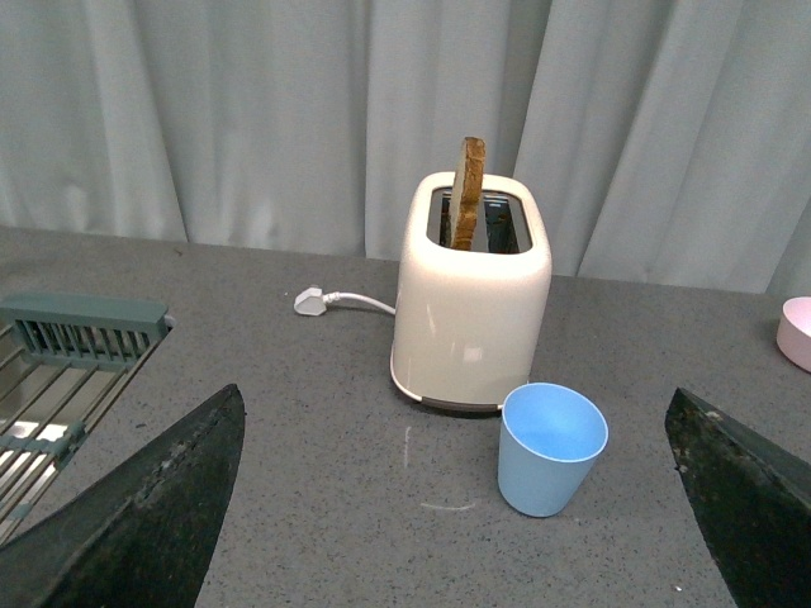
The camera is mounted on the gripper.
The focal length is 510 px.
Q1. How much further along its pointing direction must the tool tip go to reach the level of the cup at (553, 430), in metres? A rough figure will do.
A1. 0.23 metres

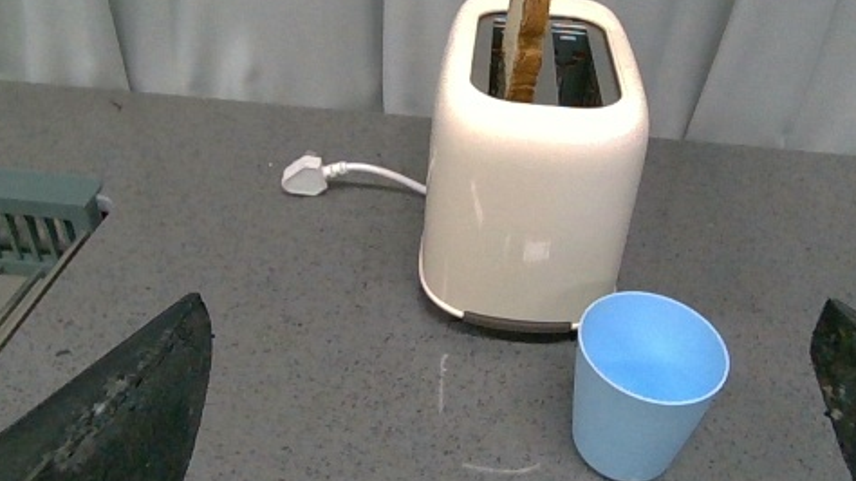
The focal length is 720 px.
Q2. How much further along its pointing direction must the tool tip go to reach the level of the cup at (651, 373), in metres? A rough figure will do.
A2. 0.23 metres

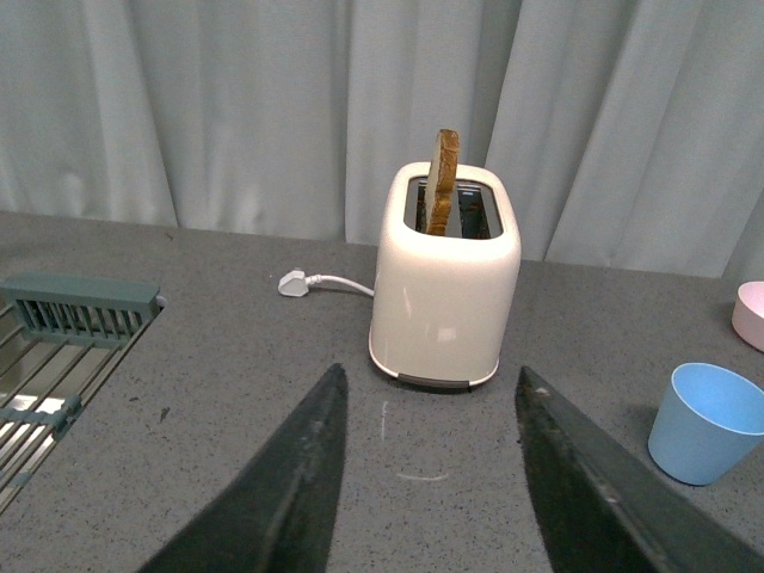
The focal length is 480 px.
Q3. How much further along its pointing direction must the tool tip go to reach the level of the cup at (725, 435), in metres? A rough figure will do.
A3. 0.18 metres

